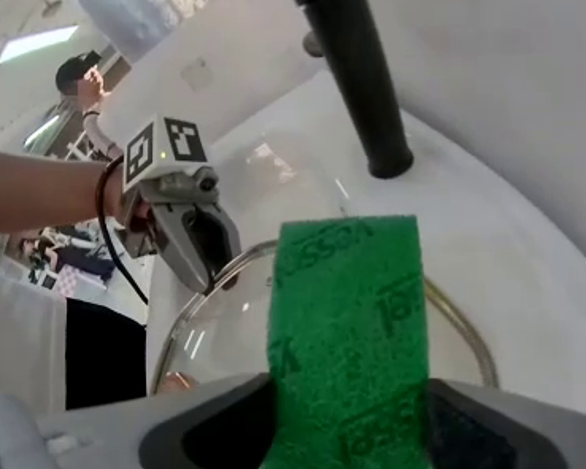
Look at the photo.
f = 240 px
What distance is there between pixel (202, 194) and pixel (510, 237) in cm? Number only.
28.4
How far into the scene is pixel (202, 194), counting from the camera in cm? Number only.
26.1
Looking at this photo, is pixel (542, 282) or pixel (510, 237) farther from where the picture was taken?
pixel (510, 237)
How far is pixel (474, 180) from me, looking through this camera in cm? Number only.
15.6
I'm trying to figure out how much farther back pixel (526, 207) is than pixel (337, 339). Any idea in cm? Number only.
3.2
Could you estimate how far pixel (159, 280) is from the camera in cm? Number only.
33.2
